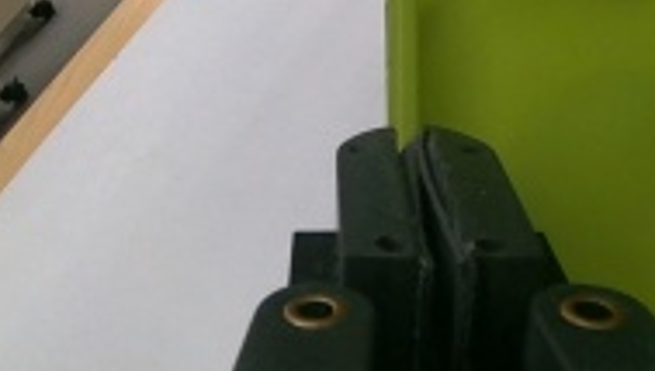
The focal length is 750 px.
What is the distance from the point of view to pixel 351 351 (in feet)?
0.212

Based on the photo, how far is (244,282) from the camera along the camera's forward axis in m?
0.315

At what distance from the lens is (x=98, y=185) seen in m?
0.410

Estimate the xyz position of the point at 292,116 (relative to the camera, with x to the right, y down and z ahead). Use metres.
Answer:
(-0.016, -0.033, 0.357)

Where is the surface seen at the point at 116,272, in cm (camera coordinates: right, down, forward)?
(-10.1, 4.1, 36.2)

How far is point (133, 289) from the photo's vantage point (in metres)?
0.349

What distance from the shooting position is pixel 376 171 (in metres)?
0.092

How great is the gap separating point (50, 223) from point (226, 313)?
0.514ft

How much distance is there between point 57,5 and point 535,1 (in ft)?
7.445

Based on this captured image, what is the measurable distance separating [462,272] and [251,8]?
376mm

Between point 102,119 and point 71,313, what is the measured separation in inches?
5.17

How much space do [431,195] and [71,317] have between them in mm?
311

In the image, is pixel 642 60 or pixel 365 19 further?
pixel 365 19

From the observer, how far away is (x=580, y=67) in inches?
4.23

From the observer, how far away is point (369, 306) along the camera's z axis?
2.78 inches

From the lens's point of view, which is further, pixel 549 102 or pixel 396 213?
pixel 549 102

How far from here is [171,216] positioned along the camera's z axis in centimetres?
36.3

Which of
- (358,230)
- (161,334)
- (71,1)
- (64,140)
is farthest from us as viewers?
(71,1)

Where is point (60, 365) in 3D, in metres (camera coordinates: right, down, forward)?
(-0.121, 0.082, 0.346)

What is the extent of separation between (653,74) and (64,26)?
2.148 meters

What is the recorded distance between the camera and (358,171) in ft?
0.301

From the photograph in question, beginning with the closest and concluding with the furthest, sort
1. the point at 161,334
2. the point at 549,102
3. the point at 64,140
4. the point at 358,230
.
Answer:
the point at 358,230 → the point at 549,102 → the point at 161,334 → the point at 64,140

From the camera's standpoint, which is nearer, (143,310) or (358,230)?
(358,230)
